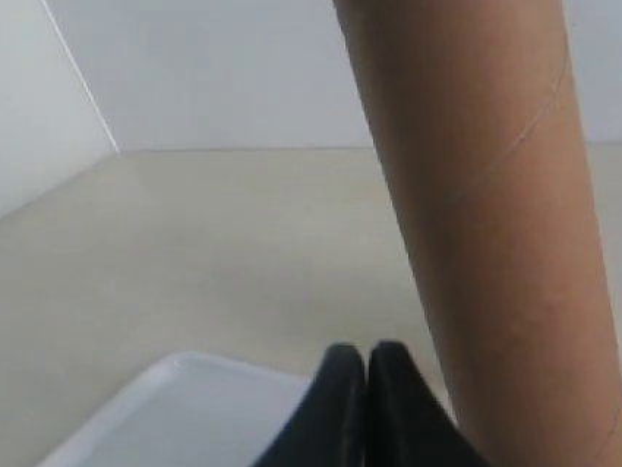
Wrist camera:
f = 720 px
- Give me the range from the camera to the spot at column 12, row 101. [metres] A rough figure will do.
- I'd estimate 1.03 m.
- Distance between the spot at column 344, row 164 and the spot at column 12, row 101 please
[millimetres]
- Close to 521 mm.
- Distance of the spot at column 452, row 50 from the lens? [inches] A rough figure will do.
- It's about 6 in away.
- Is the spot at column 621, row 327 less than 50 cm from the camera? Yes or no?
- yes
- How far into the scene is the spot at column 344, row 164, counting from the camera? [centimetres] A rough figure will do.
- It's 78 cm away.
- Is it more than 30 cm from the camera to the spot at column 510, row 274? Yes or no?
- no
